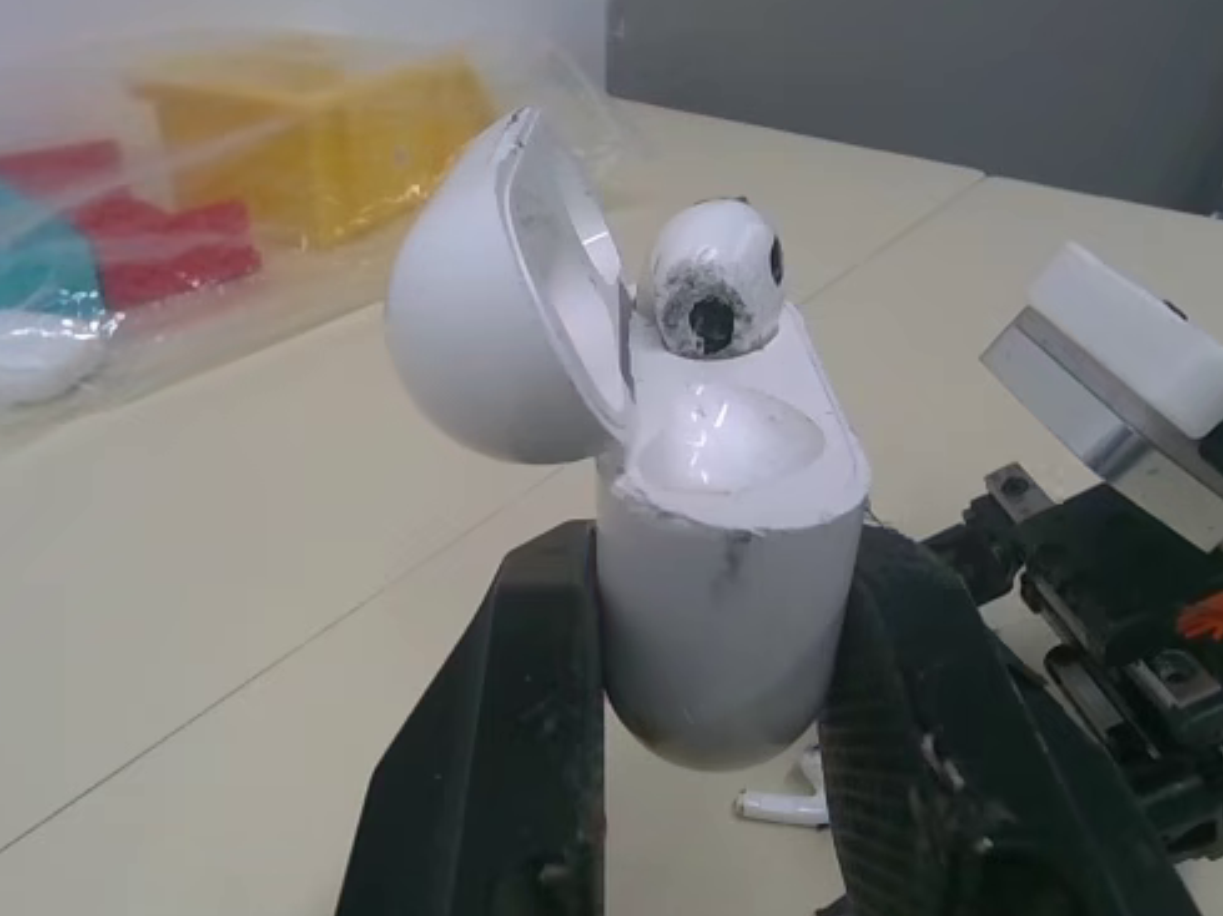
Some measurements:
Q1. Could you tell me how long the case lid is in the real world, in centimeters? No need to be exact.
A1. 3

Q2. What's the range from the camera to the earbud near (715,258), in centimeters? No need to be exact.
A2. 8

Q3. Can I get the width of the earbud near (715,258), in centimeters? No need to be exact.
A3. 1

